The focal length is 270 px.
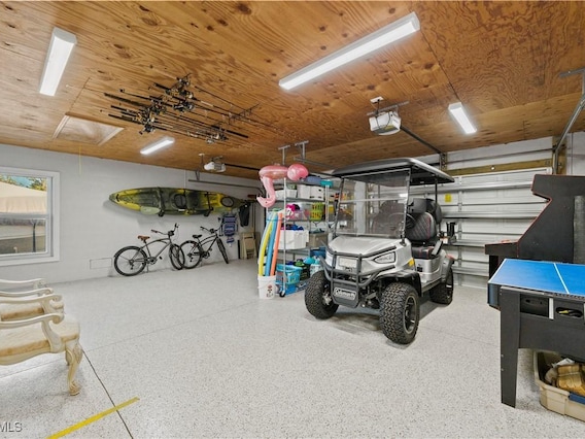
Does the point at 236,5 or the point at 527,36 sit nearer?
the point at 236,5

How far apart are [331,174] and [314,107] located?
2.81 ft

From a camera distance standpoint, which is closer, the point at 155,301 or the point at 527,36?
the point at 527,36

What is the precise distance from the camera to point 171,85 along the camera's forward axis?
2.67m

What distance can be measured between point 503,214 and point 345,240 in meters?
3.47

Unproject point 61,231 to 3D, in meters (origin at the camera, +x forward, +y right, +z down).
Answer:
(5.30, -4.77, 0.24)

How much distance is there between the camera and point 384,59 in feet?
7.56

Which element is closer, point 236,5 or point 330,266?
point 236,5

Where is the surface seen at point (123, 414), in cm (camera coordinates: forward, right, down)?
(168, -110, 126)

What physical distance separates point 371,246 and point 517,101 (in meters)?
2.39

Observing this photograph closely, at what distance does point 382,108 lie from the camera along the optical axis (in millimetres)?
3346

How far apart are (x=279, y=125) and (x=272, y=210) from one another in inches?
63.9

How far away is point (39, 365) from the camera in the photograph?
221 centimetres

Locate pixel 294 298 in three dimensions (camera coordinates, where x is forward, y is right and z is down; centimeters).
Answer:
(438, 1, 128)

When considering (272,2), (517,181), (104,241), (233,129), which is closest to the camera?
(272,2)

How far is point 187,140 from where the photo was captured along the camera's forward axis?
4626 millimetres

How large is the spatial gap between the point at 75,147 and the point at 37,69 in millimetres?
3305

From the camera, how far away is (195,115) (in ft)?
11.6

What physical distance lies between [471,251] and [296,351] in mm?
4540

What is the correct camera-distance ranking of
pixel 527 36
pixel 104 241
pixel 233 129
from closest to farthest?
pixel 527 36, pixel 233 129, pixel 104 241

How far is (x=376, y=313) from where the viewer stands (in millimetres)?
3680

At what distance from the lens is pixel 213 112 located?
11.3ft

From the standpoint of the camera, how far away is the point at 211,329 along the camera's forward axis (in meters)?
3.07
